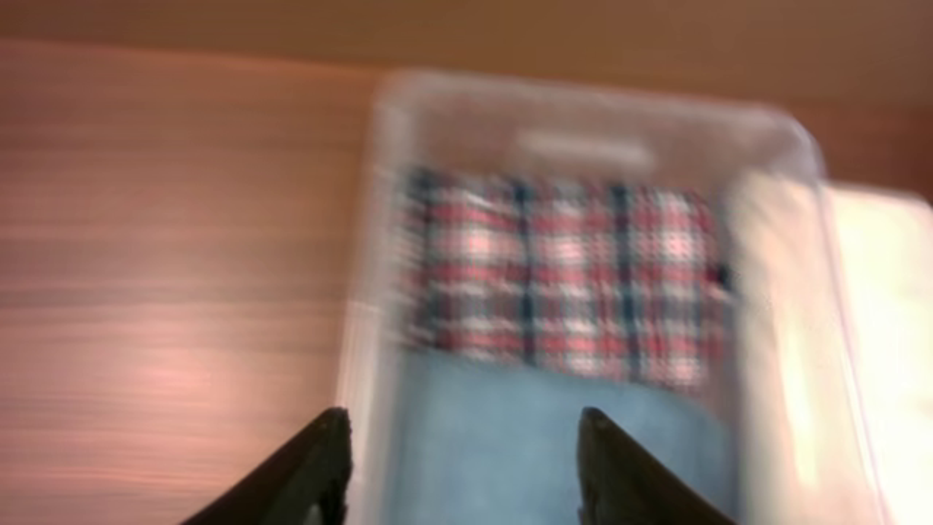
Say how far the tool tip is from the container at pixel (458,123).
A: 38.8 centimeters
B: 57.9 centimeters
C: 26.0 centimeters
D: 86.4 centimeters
C

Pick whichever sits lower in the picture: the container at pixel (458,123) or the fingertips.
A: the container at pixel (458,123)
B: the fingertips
B

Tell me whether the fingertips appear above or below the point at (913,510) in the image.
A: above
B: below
A

